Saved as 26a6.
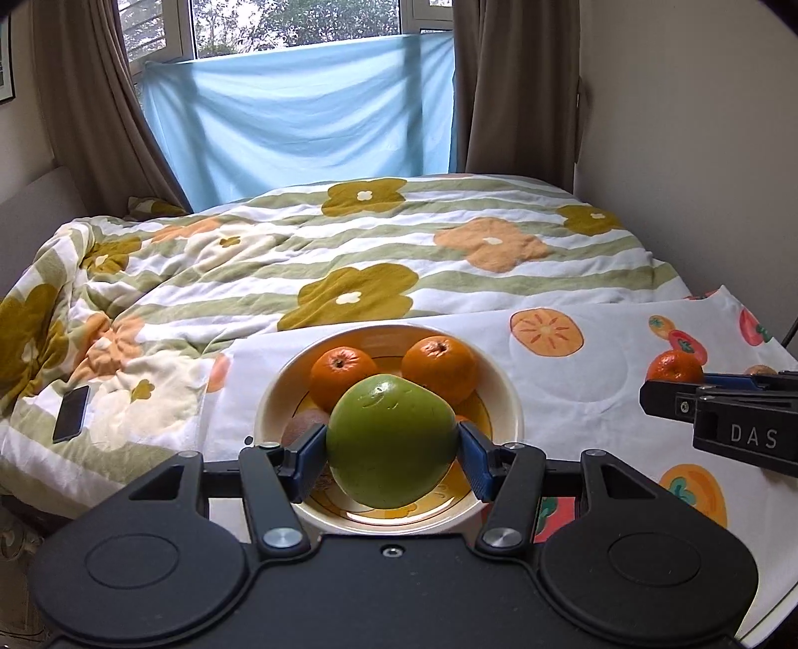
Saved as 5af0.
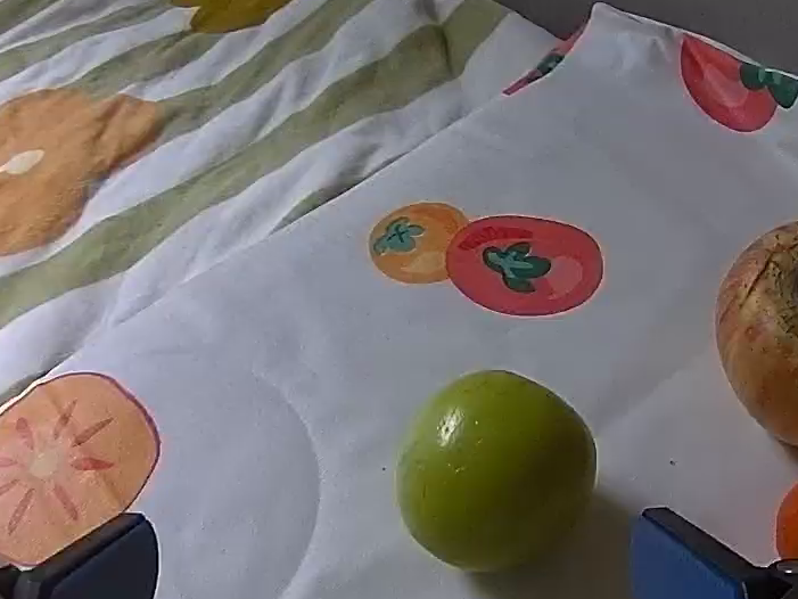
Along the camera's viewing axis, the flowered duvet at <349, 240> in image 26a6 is 93 cm out.
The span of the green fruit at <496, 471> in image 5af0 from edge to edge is 5 cm.
